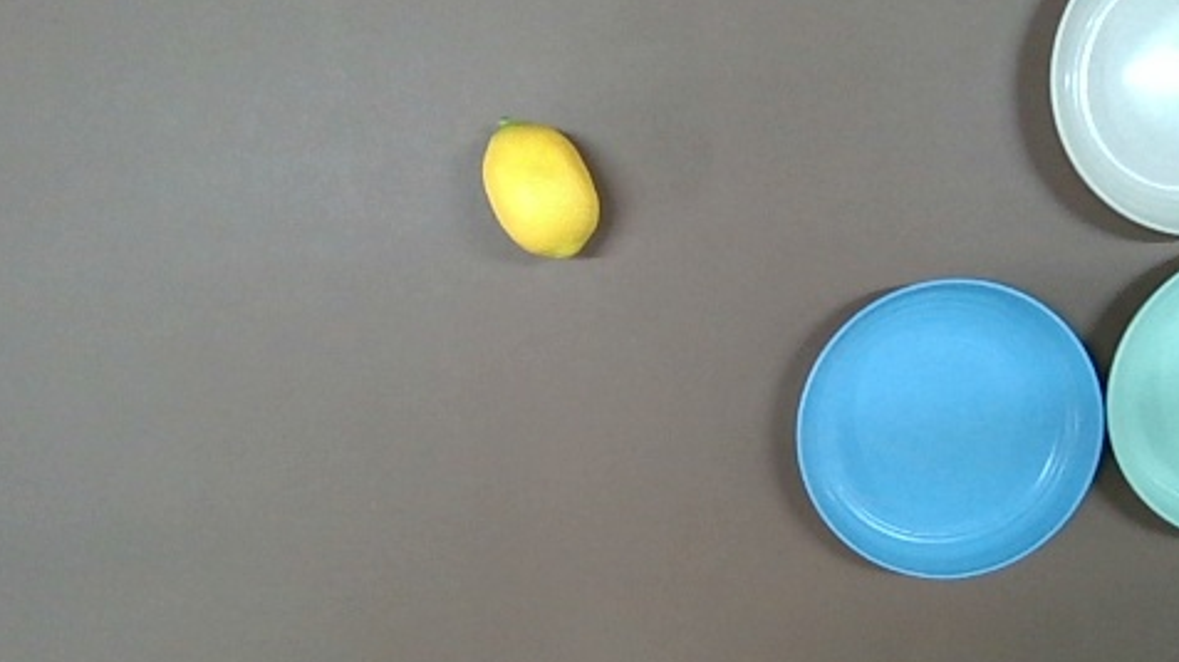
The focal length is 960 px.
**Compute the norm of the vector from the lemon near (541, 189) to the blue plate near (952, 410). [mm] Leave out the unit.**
303

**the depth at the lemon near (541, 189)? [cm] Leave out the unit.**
56.3

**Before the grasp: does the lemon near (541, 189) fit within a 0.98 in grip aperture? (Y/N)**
N

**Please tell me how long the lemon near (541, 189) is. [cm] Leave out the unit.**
8.9

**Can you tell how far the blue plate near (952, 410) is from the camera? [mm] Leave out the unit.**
635

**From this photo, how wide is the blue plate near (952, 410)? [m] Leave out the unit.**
0.196

